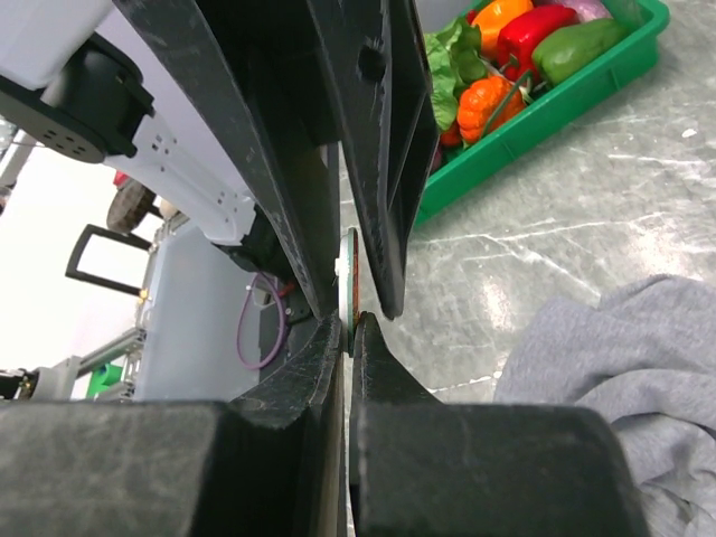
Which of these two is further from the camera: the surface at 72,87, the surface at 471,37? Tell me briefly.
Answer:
The surface at 471,37 is further.
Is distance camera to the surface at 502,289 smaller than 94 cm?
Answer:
Yes
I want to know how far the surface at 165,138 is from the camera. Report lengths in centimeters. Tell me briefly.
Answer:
Its depth is about 44.2 cm.
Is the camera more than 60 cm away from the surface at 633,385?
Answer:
No
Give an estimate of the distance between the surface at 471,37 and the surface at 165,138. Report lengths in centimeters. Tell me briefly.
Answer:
About 37.8 cm.
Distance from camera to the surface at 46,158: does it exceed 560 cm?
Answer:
No
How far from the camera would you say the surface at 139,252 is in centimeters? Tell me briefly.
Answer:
The camera is 142.8 cm from the surface at 139,252.
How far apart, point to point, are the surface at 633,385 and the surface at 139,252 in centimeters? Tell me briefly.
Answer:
About 146.9 cm apart.
